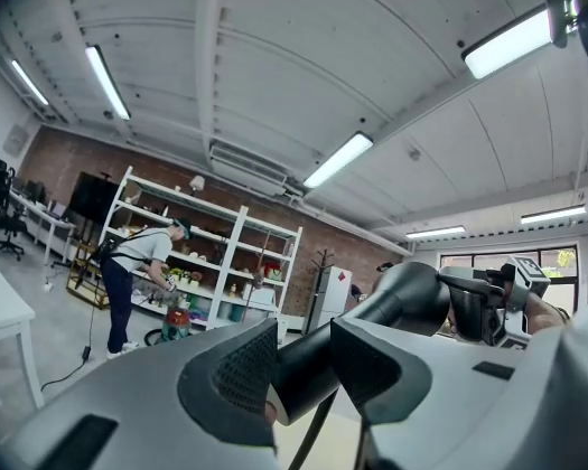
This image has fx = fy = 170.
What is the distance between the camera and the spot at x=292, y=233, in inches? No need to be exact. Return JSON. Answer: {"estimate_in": 110}
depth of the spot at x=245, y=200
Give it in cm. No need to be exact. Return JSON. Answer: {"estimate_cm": 319}
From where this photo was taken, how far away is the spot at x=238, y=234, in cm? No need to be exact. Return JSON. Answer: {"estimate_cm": 242}
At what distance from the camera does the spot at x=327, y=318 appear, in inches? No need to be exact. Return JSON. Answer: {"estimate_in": 114}
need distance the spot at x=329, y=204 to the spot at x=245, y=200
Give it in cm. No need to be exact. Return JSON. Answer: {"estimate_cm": 180}
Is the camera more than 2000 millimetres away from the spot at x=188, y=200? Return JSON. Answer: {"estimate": true}
